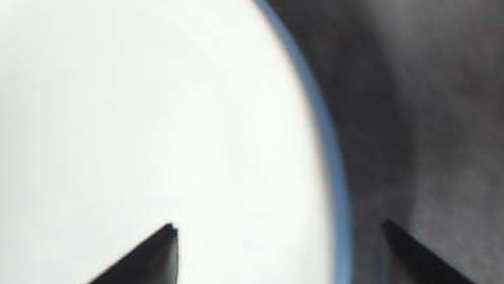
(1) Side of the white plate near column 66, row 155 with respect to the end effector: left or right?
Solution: My answer: left.
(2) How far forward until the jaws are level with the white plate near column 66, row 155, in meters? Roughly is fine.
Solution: Something like 0.09 m.
